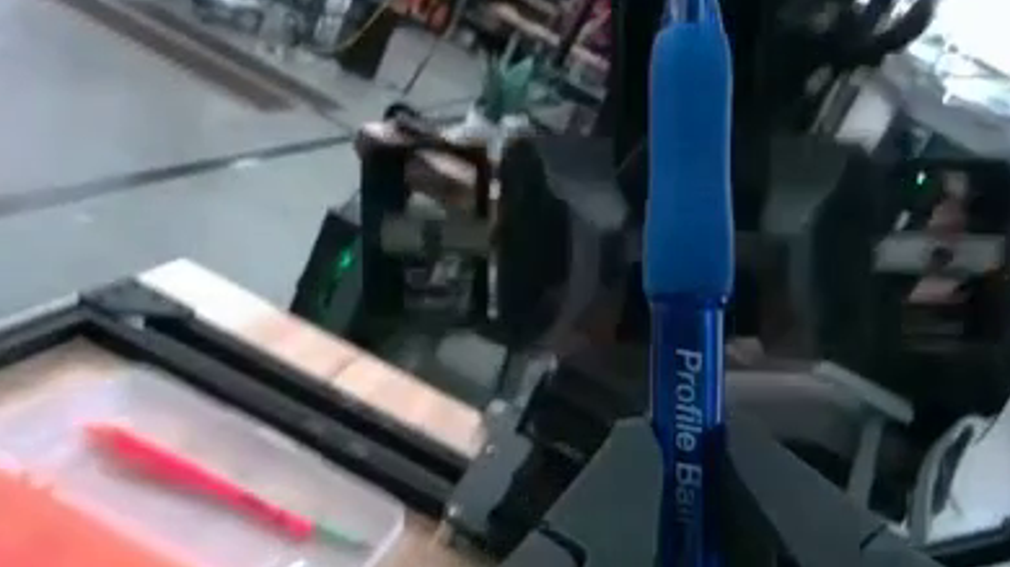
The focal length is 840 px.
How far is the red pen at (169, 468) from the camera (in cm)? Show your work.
True span ≈ 16.6 cm
Endpoints: (85, 428), (314, 538)
Apparent span = √((314 − 85)² + (538 − 428)²) = 254 px
Distance = focal length × true span ÷ apparent span = 840 × 16.6 ÷ 254 = 54.9 cm
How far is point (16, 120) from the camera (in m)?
3.085
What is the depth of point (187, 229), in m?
2.961
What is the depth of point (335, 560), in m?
0.552
